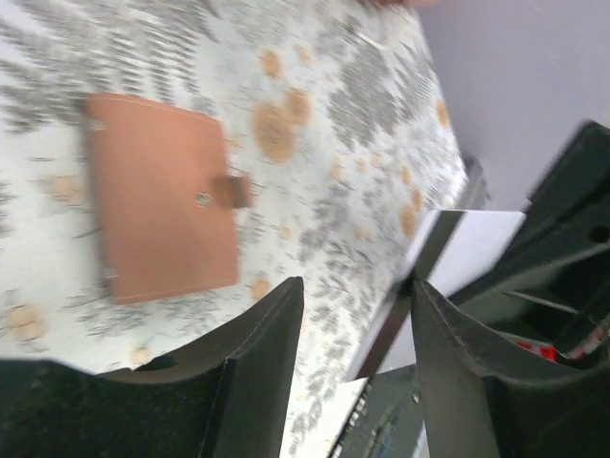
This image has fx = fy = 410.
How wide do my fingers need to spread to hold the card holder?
3.3 inches
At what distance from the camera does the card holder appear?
8.7 inches
